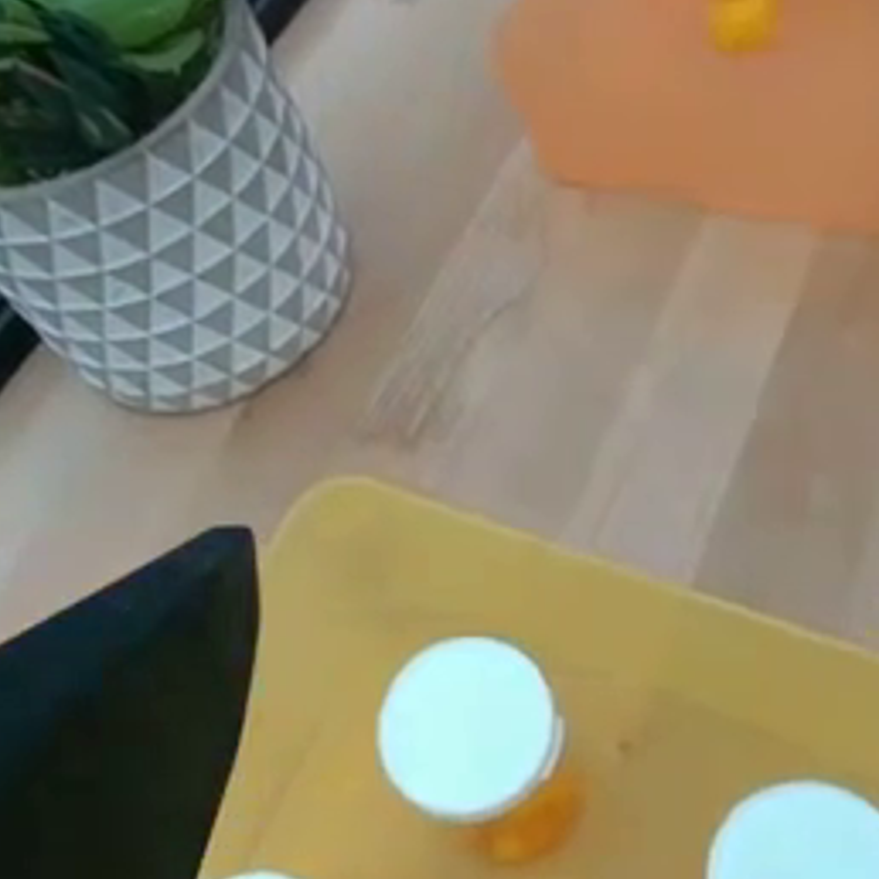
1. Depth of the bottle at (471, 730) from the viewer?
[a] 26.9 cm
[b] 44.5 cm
a
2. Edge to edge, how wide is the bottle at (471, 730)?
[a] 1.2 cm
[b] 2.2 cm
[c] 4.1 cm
c
